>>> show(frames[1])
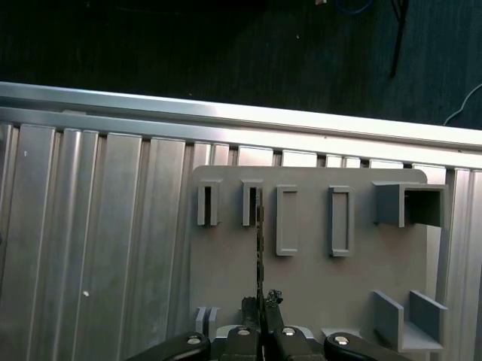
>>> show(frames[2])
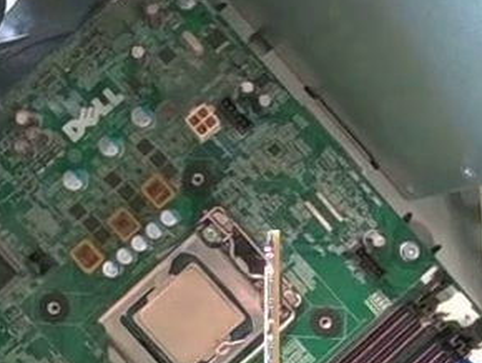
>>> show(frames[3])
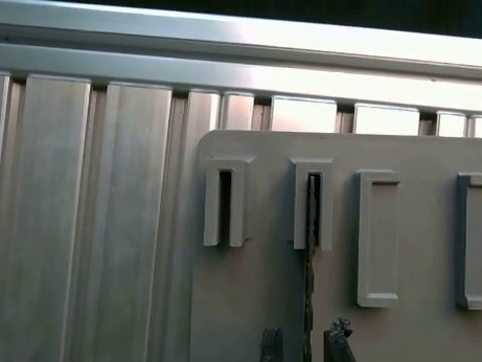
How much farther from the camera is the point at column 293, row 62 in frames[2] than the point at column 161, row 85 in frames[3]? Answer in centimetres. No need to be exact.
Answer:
7 centimeters.
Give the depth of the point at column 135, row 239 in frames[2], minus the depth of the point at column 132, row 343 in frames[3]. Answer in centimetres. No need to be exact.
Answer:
5 centimeters.
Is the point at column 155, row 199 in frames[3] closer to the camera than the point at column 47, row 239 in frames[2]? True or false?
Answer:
True.
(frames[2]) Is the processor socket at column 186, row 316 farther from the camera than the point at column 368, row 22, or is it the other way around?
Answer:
The processor socket at column 186, row 316.
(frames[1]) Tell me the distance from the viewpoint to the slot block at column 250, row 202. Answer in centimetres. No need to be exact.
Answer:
25 centimeters.
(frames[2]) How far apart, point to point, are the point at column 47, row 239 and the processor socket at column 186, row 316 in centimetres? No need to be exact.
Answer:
6 centimeters.
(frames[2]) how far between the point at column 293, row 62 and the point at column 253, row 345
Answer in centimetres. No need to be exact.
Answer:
11 centimeters.
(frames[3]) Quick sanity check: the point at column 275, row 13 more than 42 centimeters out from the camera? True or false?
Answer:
True.
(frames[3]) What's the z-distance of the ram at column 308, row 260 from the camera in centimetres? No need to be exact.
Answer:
17 centimeters.
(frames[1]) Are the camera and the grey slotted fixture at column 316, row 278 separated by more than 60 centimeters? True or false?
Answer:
False.
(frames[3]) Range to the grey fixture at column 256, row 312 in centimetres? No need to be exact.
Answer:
19 centimeters.
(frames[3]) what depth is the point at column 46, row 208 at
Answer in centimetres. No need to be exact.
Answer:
20 centimeters.
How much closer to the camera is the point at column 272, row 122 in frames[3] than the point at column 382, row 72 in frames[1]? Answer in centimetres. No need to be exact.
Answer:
88 centimeters.
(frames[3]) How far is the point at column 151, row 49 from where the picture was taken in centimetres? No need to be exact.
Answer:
20 centimeters.
